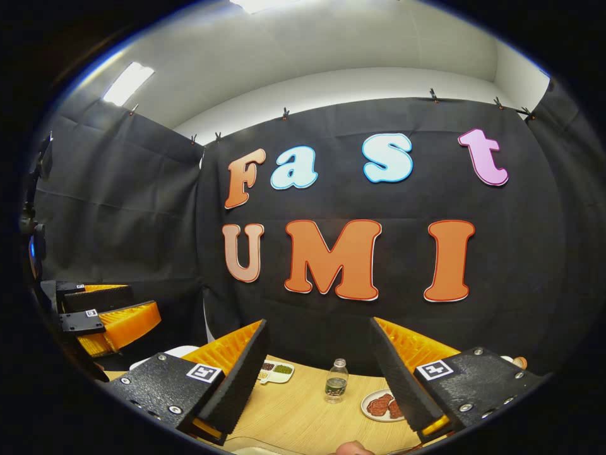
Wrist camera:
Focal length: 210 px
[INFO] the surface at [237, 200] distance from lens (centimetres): 88.5
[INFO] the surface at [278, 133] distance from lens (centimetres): 87.3
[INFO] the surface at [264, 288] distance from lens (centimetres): 79.0
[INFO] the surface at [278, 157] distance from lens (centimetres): 83.9
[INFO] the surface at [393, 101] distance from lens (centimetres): 65.5
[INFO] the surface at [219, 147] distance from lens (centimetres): 106.7
